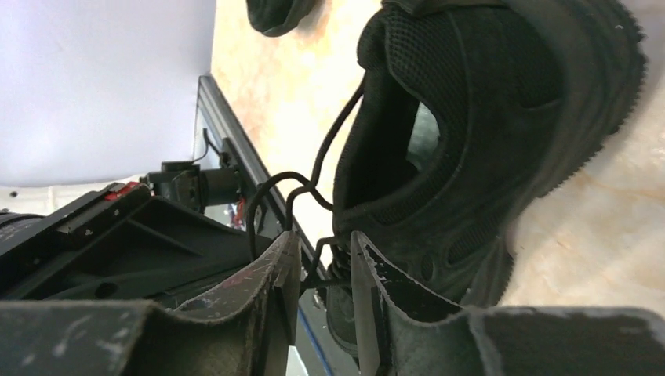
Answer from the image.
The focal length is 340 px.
**Question:** how far from the shoe seen at (520, 70) are the gripper tips right now
[inches]
**Answer:** 3.9 inches

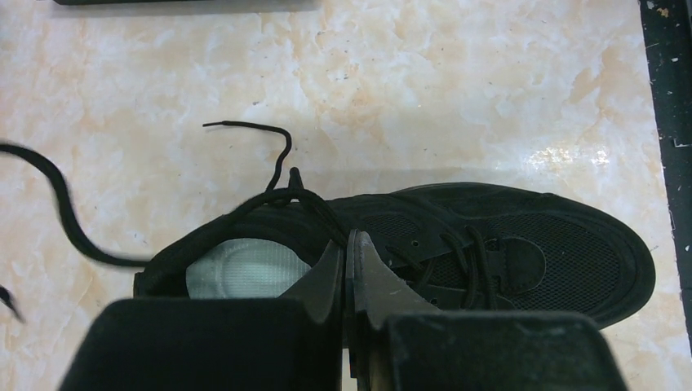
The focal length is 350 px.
**Question:** how far from the shoe seen at (494, 248) are the gripper tips right now
[inches]
**Answer:** 3.2 inches

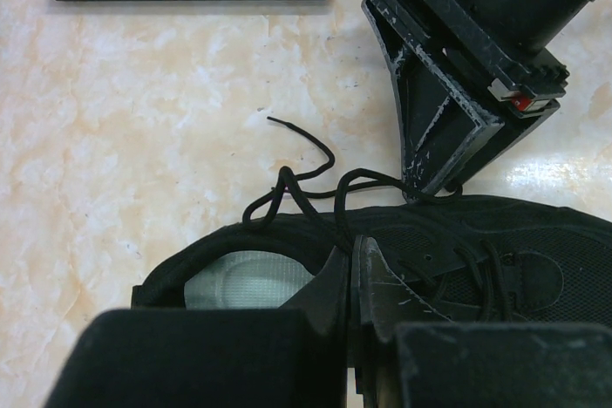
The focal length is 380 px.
**Question:** how far from the shoe seen at (501, 259) are the gripper tips right now
[inches]
**Answer:** 3.1 inches

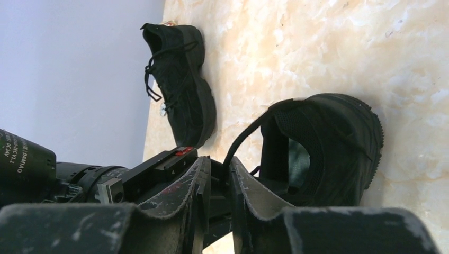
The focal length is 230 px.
**Question:** how far from the shoe seen at (175, 42) are the gripper tips right now
[inches]
**Answer:** 14.4 inches

